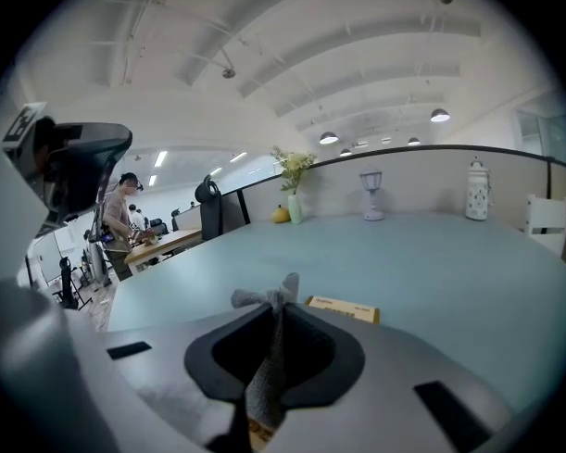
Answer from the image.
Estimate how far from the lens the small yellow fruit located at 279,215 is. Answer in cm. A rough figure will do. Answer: Estimated at 68 cm.
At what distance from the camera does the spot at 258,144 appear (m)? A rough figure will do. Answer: Estimated at 3.29 m.
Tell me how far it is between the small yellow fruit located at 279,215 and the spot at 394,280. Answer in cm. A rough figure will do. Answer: 57 cm
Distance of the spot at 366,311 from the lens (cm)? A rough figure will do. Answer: Maybe 11 cm.
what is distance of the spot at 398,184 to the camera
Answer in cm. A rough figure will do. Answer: Depth: 44 cm.
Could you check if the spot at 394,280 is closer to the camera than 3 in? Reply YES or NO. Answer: NO.
